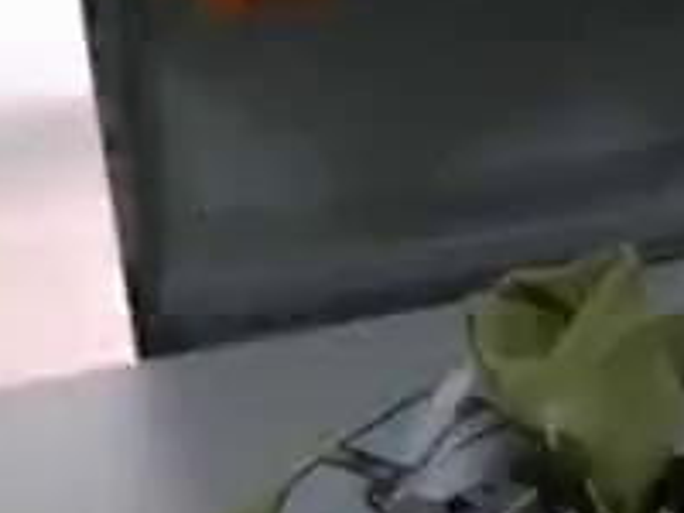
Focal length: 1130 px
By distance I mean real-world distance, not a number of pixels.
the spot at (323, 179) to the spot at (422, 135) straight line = 15 cm
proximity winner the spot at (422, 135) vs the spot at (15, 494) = the spot at (15, 494)
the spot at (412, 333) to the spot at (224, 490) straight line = 21 cm
